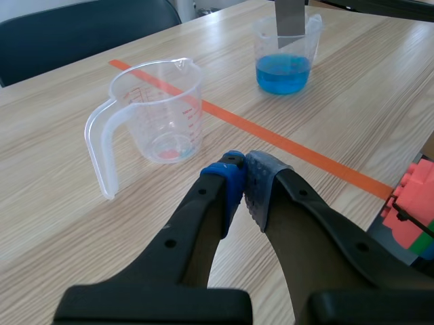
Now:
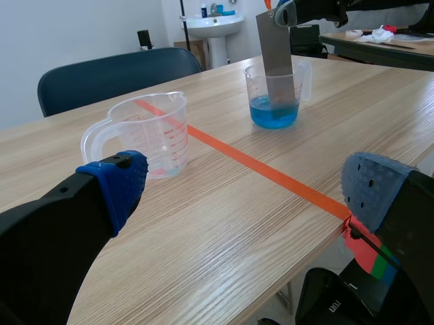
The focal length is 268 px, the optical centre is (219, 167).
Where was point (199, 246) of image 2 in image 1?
[243, 242]
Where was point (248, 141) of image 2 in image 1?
[260, 110]
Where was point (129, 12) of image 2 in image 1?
out of view
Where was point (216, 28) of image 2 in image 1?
out of view
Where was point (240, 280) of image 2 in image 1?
hidden
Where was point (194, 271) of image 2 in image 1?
[246, 272]
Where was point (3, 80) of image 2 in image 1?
out of view
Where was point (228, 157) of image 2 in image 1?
[243, 131]
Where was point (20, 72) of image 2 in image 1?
out of view
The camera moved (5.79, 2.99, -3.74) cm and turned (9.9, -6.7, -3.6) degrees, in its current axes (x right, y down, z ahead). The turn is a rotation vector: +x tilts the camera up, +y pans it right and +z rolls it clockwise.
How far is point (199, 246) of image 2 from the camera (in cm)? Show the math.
In image 1: (243, 242)
Lens distortion: small
Without the rotation = (243, 242) rotated by (-9.9, 6.7, 3.6) degrees = (271, 299)
Parallax in x = 271 - 199 = 72 px
Pixels from centre = 271 - 219 = 52 px
Depth = (focal length * move right - pixels from centre * move ahead) / parallax = (268 * 5.79 - 52 * (-3.74)) / 72 = (1551.72 - (-194.48)) / 72 = 1746.2 / 72 = 24.3 cm
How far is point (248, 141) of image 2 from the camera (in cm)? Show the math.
In image 1: (260, 110)
Lens distortion: small
Without the rotation = (260, 110) rotated by (-9.9, 6.7, 3.6) degrees = (294, 160)
Parallax in x = 294 - 248 = 46 px
Pixels from centre = 294 - 219 = 75 px
Depth = (focal length * move right - pixels from centre * move ahead) / parallax = (268 * 5.79 - 75 * (-3.74)) / 46 = (1551.72 - (-280.5)) / 46 = 1832.22 / 46 = 39.8 cm
